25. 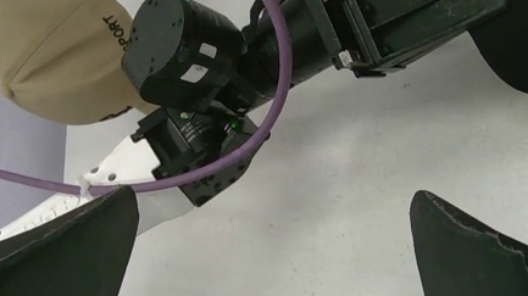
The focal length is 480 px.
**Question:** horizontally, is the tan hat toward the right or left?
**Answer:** Left

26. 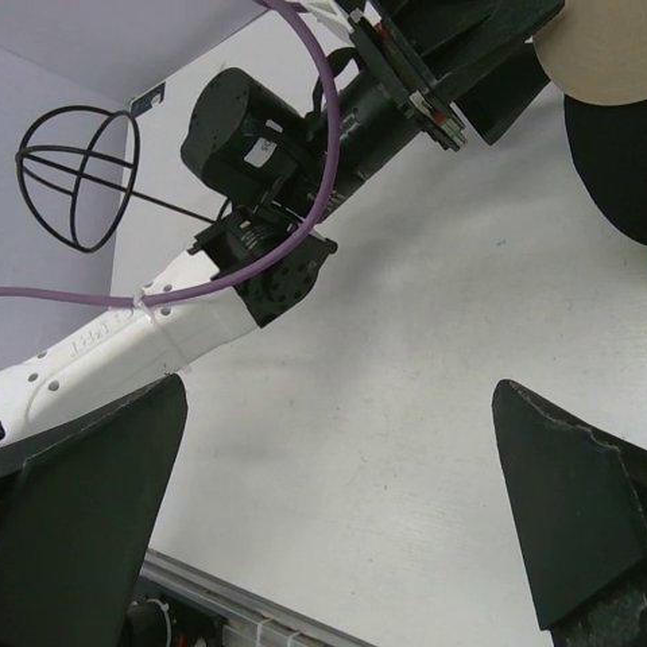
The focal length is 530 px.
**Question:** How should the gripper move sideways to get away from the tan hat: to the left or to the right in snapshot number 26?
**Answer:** Left

